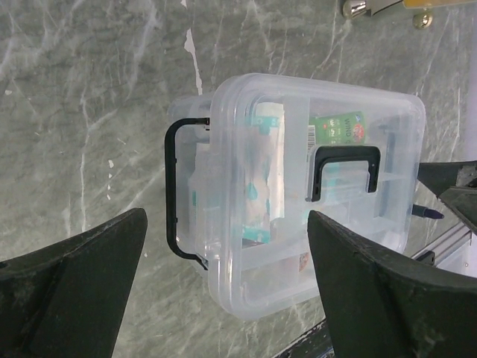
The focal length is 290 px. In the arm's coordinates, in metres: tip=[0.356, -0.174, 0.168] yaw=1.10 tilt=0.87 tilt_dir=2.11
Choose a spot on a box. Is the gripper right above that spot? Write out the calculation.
Box: at (270, 148)
Going straight down, the gripper lands at: (206, 202)
Offset right in the image ≈ 0.043 m
Offset up in the image ≈ 0.032 m
Image right, in the arm's axes = (cos(yaw), sin(yaw)) = (cos(1.10), sin(1.10)) = (0.454, 0.891)
Image up, in the arm's axes = (-sin(yaw), cos(yaw)) = (-0.891, 0.454)
Move = offset right × image right + offset up × image up = 0.043 × (0.454, 0.891) + 0.032 × (-0.891, 0.454) = (-0.009, 0.053) m
New position = tip + move = (0.356, -0.174) + (-0.009, 0.053) = (0.347, -0.121) m
Distance to move = √((-0.009)² + 0.053²) = 0.054 m
Lined up (within 0.02 m)? 0.054 ≥ 0.02, so no
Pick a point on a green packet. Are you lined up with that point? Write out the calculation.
Green packet: at (340, 130)
Going straight down, the gripper lands at: (206, 202)
Offset right in the image ≈ 0.107 m
Offset up in the image ≈ 0.045 m
Image right, in the arm's axes = (cos(yaw), sin(yaw)) = (cos(1.10), sin(1.10)) = (0.454, 0.891)
Image up, in the arm's axes = (-sin(yaw), cos(yaw)) = (-0.891, 0.454)
Move = offset right × image right + offset up × image up = 0.107 × (0.454, 0.891) + 0.045 × (-0.891, 0.454) = (0.008, 0.116) m
New position = tip + move = (0.356, -0.174) + (0.008, 0.116) = (0.364, -0.058) m
Distance to move = √(0.008² + 0.116²) = 0.116 m
Lined up (within 0.02 m)? 0.116 ≥ 0.02, so no
